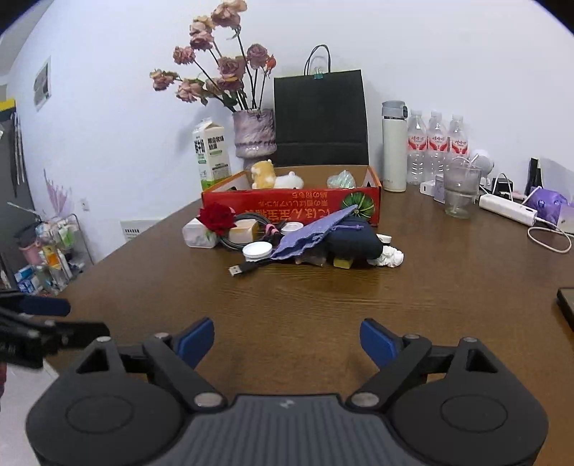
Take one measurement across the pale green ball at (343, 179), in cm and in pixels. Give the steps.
True span ≈ 6.2 cm
Opposite edges: (327, 179), (354, 179)
Span in pixels = 354 − 327 = 27 px
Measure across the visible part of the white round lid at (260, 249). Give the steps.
True span ≈ 4.1 cm
Opposite edges: (243, 255), (272, 246)
Span in pixels = √((272 − 243)² + (255 − 246)²) = 30 px
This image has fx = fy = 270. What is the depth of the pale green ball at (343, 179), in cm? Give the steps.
Distance = focal length × true span / span in pixels = 270 × 6.2 / 27 = 62.0 cm
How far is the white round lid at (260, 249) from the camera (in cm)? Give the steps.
Distance = focal length × true span / span in pixels = 270 × 4.1 / 30 = 36.9 cm
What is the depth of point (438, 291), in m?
0.27
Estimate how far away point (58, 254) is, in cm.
125.6
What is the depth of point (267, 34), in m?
0.62
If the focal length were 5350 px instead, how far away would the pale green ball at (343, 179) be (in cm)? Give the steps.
Distance = focal length × true span / span in pixels = 5350 × 6.2 / 27 = 1228.5 cm
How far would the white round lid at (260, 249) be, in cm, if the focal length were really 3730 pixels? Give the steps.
Distance = focal length × true span / span in pixels = 3730 × 4.1 / 30 = 509.8 cm
